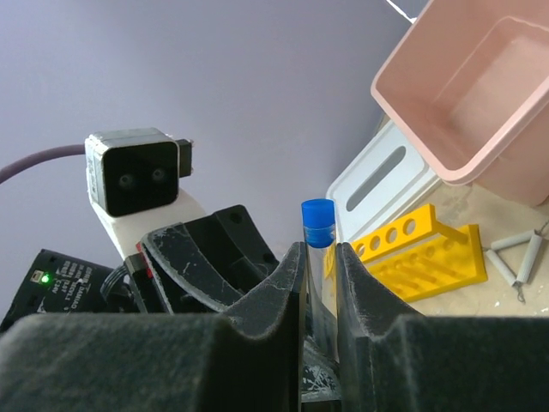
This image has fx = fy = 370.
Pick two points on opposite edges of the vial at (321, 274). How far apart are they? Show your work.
True size ≈ 6.4 cm
Edge pixels: (317, 199), (327, 352)
Size in the image = √((327 - 317)² + (352 - 199)²) = 153 px
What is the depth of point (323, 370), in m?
0.148
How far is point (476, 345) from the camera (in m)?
0.033
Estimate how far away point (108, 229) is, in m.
0.205
